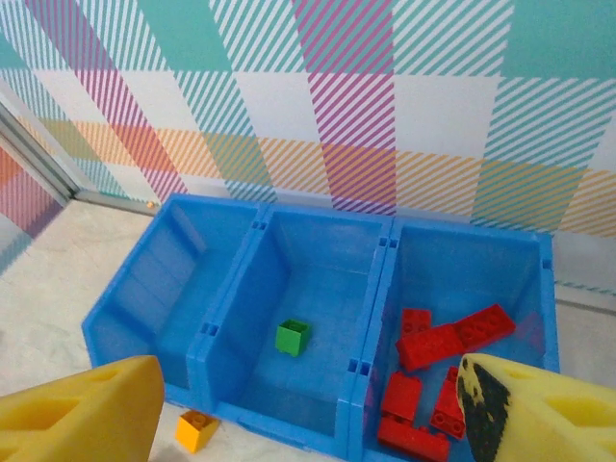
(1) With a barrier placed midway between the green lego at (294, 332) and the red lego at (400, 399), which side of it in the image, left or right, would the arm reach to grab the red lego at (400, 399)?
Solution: Right.
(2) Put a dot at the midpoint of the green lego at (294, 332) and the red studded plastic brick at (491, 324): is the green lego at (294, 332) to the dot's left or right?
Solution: Left.
